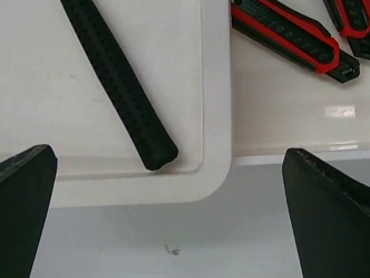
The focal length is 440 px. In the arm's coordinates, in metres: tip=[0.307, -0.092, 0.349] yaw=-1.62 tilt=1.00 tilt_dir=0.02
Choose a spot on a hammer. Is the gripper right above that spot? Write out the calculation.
Hammer: pixel (89, 32)
Where the gripper would land: (193, 155)
Gap right in the picture ≈ -0.056 m
Gap up in the picture ≈ 0.068 m
Picture right, in the arm's axes = (cos(yaw), sin(yaw)) = (cos(-1.62), sin(-1.62)) = (-0.049, -0.999)
Picture up, in the arm's axes = (-sin(yaw), cos(yaw)) = (0.999, -0.049)
Move = gap right × picture right + gap up × picture up = -0.056 × (-0.049, -0.999) + 0.068 × (0.999, -0.049) = (0.071, 0.053) m
Target = tip + move = (0.307, -0.092) + (0.071, 0.053) = (0.378, -0.039) m
Length of the move = √(0.071² + 0.053²) = 0.089 m
Lined up (within 0.02 m)? 0.089 ≥ 0.02, so no
